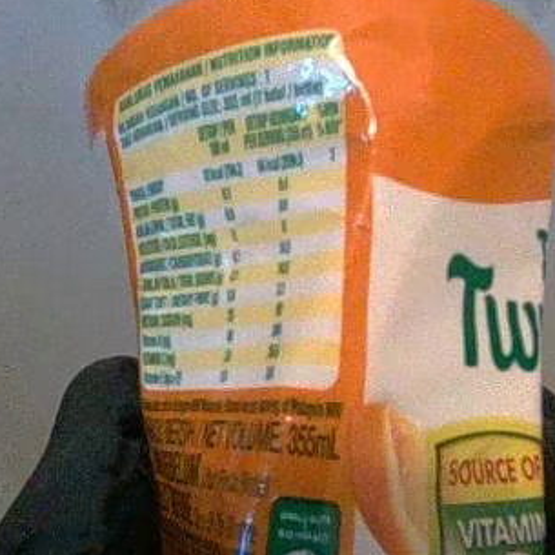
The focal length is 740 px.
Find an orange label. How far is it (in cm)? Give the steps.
Position in the image: (282, 119)
Endpoints: (142, 373), (537, 373)
Span in pixels = 537 − 142 = 395 px
Physical span ≈ 3.6 cm
Distance from the camera = focal length × physical span / span in pixels = 740 × 3.6 / 395 = 6.7 cm
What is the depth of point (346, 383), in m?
0.06
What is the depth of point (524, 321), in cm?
6.6
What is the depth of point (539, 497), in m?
0.07
